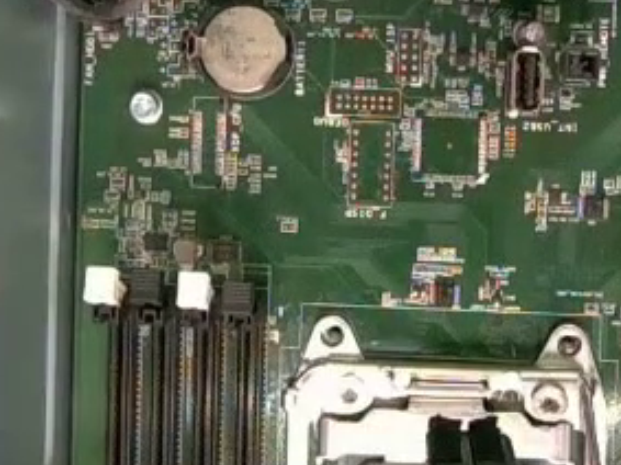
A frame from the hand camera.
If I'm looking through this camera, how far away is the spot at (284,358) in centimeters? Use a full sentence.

The spot at (284,358) appears at a camera distance of 22 centimetres.

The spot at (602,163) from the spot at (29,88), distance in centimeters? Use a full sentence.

The spot at (602,163) and the spot at (29,88) are 13 centimetres apart.

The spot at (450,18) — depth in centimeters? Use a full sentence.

The z-distance from the camera to the spot at (450,18) is 20 centimetres.

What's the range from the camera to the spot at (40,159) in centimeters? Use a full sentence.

From where the picture was taken, the spot at (40,159) is about 21 centimetres away.

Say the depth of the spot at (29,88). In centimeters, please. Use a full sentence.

The spot at (29,88) appears at a camera distance of 20 centimetres.

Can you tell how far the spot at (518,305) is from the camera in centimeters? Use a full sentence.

The range from the camera to the spot at (518,305) is 21 centimetres.

